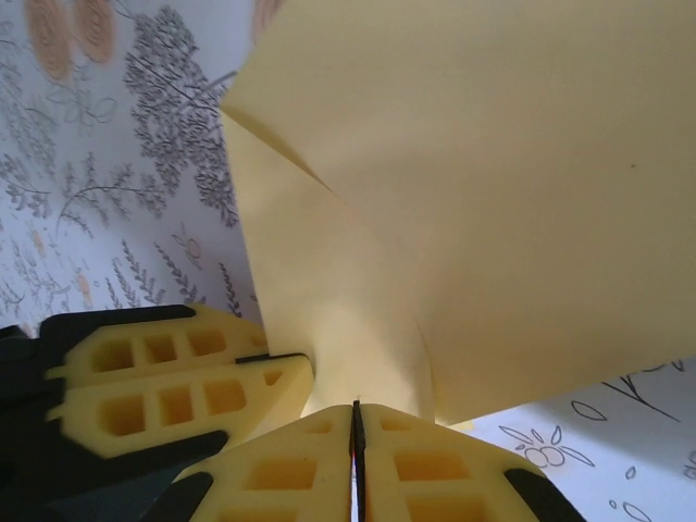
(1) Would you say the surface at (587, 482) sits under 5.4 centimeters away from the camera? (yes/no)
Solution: No.
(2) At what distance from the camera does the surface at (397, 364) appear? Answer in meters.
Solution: About 0.111 meters.
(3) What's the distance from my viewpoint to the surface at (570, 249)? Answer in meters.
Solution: About 0.079 meters.
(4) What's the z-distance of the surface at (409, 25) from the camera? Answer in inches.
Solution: About 3.2 inches.
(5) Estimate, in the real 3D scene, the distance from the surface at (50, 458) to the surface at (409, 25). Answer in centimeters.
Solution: About 11.3 centimeters.
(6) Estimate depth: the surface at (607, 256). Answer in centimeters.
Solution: About 7.5 centimeters.
